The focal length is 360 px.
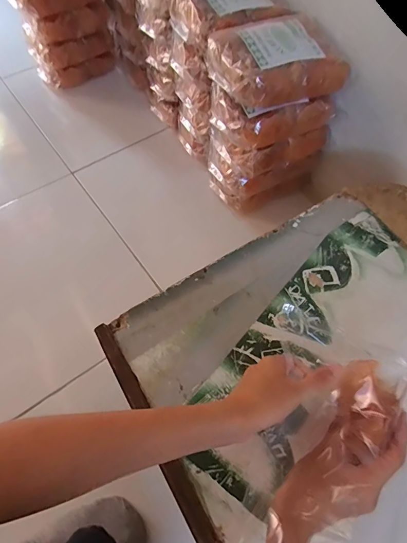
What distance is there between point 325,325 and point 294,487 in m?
0.179

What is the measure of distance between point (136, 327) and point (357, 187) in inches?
14.19

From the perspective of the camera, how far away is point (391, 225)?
479mm

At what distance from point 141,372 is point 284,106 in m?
0.430

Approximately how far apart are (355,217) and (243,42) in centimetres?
29.0

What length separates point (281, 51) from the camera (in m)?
0.501

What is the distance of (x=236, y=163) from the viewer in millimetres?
607

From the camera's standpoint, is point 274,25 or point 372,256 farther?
point 274,25

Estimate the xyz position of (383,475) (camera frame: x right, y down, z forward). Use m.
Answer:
(0.152, 0.172, 0.302)

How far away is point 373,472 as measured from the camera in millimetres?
301

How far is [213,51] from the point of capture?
525mm

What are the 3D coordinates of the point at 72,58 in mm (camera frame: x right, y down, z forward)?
(-311, -503, 849)

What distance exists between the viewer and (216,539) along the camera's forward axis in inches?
13.22

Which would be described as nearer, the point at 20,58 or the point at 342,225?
the point at 342,225

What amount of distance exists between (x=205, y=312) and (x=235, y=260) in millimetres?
82

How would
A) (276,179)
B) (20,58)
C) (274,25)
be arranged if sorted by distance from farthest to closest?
(20,58) > (276,179) > (274,25)

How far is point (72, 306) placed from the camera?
1056mm

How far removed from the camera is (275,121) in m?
0.542

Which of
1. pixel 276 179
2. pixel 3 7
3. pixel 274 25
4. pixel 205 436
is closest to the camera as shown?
pixel 205 436

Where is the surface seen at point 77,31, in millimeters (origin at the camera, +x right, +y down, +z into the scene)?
(-286, -545, 814)

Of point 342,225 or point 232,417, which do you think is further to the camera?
point 342,225

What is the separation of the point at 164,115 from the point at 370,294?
24.45 inches

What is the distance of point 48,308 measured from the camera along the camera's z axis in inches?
41.34
